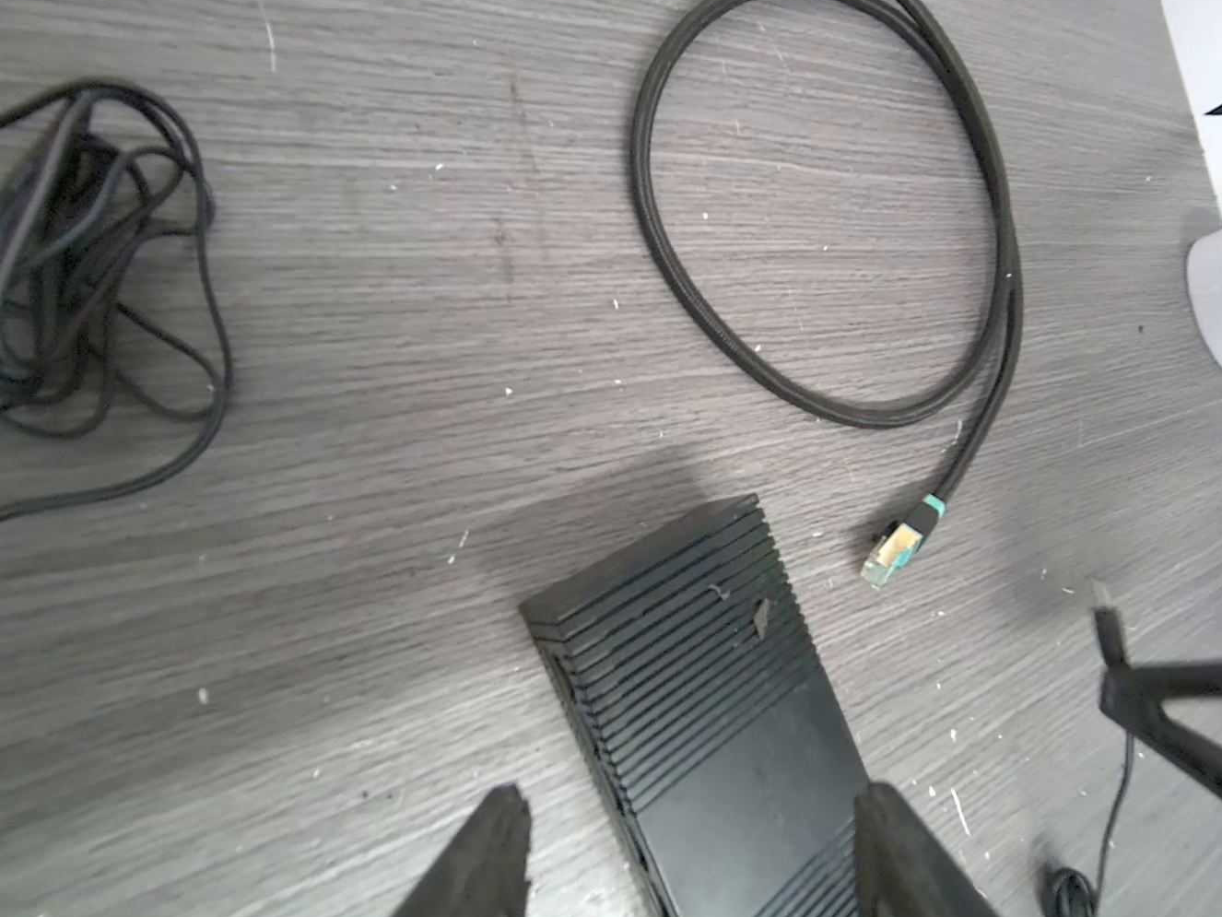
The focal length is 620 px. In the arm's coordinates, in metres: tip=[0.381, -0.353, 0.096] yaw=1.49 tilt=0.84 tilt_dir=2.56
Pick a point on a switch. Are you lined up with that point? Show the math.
Switch: pixel (708, 708)
Where the gripper would land if lowered straight down: (533, 748)
Gap right in the image ≈ 0.037 m
Gap up in the image ≈ 0.010 m
Image right, in the arm's axes = (cos(yaw), sin(yaw)) = (cos(1.49), sin(1.49)) = (0.081, 0.997)
Image up, in the arm's axes = (-sin(yaw), cos(yaw)) = (-0.997, 0.081)
Move = gap right * image right + gap up * image up = 0.037 * (0.081, 0.997) + 0.010 * (-0.997, 0.081) = (-0.007, 0.038) m
Target = tip + move = (0.381, -0.353) + (-0.007, 0.038) = (0.374, -0.315) m
Distance to move = sqrt((-0.007)^2 + 0.038^2) = 0.039 m
Lined up (within 0.02 m)? 0.039 >= 0.02, so no
